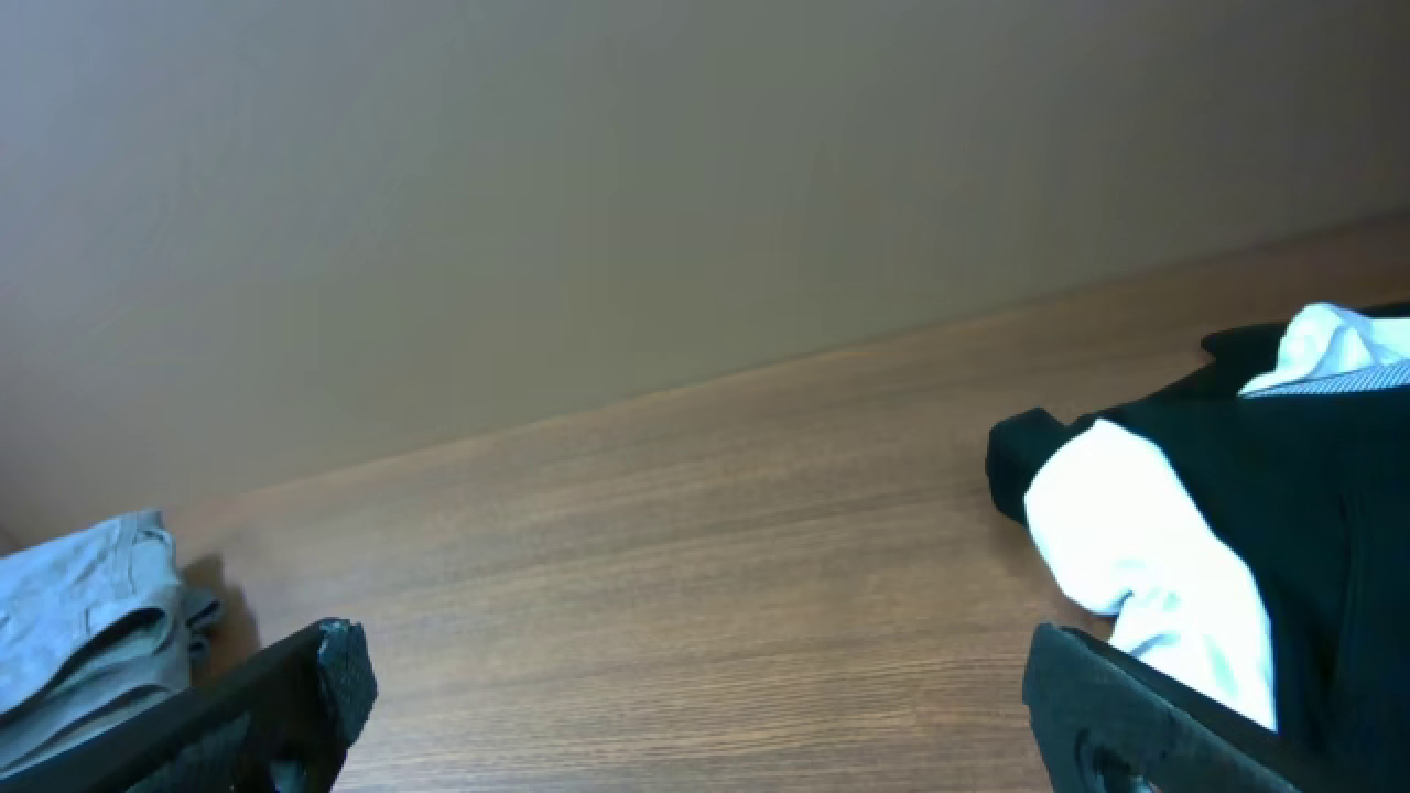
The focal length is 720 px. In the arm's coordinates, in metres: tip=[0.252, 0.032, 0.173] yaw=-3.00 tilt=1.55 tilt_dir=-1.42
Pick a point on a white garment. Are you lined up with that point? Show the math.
White garment: pixel (1142, 565)
Going straight down, the gripper lands: below the picture
Error right in the picture ≈ 0.133 m
Error up in the picture ≈ 0.157 m
Picture right, in the arm's axes = (cos(yaw), sin(yaw)) = (cos(-3.00), sin(-3.00)) = (-0.990, -0.141)
Picture up, in the arm's axes = (-sin(yaw), cos(yaw)) = (0.141, -0.990)
Move = error right × picture right + error up × picture up = 0.133 × (-0.990, -0.141) + 0.157 × (0.141, -0.990) = (-0.110, -0.174) m
Target = tip + move = (0.252, 0.032) + (-0.110, -0.174) = (0.142, -0.142) m
Distance to move = √((-0.110)² + (-0.174)²) = 0.206 m
Lined up (within 0.02 m)? 0.206 ≥ 0.02, so no
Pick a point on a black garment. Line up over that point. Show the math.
Black garment: pixel (1289, 463)
Going straight down, the gripper lands: below the picture
Error right in the picture ≈ 0.224 m
Error up in the picture ≈ 0.206 m
Picture right, in the arm's axes = (cos(yaw), sin(yaw)) = (cos(-3.00), sin(-3.00)) = (-0.990, -0.141)
Picture up, in the arm's axes = (-sin(yaw), cos(yaw)) = (0.141, -0.990)
Move = error right × picture right + error up × picture up = 0.224 × (-0.990, -0.141) + 0.206 × (0.141, -0.990) = (-0.193, -0.236) m
Target = tip + move = (0.252, 0.032) + (-0.193, -0.236) = (0.059, -0.204) m
Distance to move = √((-0.193)² + (-0.236)²) = 0.305 m
Lined up before the move (within 0.02 m)? 0.305 ≥ 0.02, so no
